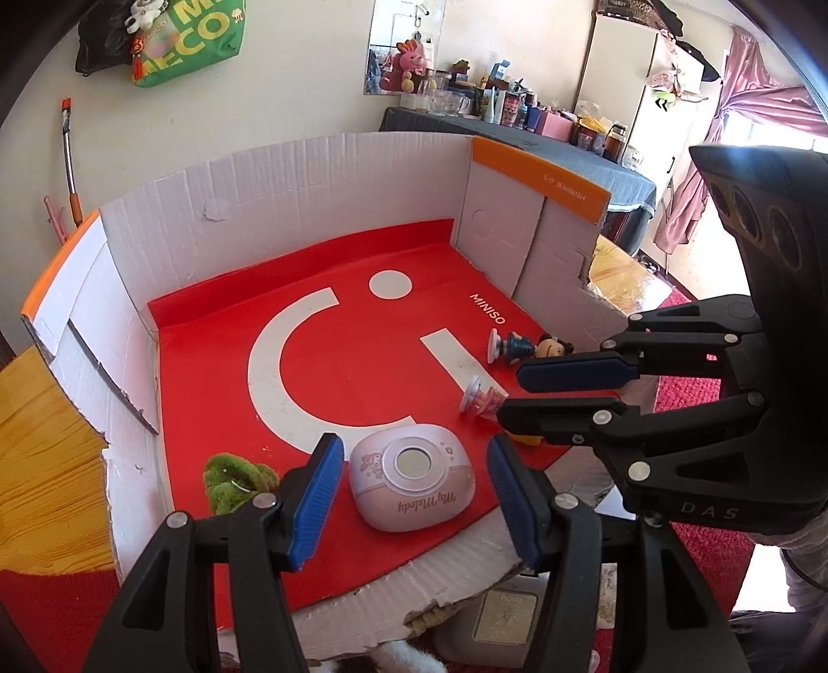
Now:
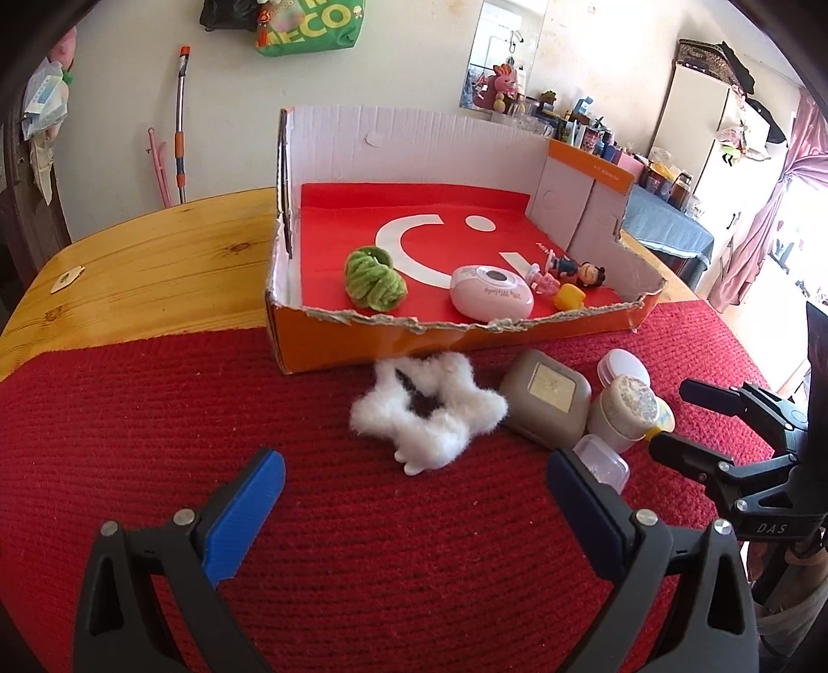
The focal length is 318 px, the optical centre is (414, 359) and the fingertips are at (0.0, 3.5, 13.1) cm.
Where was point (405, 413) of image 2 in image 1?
out of view
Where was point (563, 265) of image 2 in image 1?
[513, 349]
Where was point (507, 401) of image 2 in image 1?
[444, 663]
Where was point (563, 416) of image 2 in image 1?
[517, 653]
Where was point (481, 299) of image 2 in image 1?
[396, 518]
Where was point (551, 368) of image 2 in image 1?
[504, 591]
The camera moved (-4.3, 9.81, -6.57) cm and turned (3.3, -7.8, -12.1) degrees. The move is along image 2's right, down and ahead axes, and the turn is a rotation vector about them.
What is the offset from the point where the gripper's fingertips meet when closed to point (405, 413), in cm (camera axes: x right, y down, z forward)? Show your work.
Same point in image 1: out of view, so can't triangulate
Depth by eye: about 12.8 cm
Right of the camera = (x - centre x) * depth / focal length = (405 - 414) * 12.8 / 318 = -0.4 cm
Down from the camera = (y - centre y) * depth / focal length = (413 - 359) * 12.8 / 318 = 2.2 cm
Offset = (right, down, depth) - fingertips = (-0.4, 2.2, 12.8) - (0.0, 3.5, 13.1) = (-0.4, -1.3, -0.3) cm
Would closing now pinch that exact spot? maybe
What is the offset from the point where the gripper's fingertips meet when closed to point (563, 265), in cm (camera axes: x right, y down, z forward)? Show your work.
Same point in image 1: (513, 349)
Lens distortion: too large to triangulate
Depth by eye: about 23.4 cm
Right of the camera: about 12.3 cm
Down from the camera: about -7.8 cm
Offset = (right, down, depth) - fingertips = (12.3, -7.8, 23.4) - (0.0, 3.5, 13.1) = (12.3, -11.3, 10.3) cm
Would closing now pinch that exact spot? no
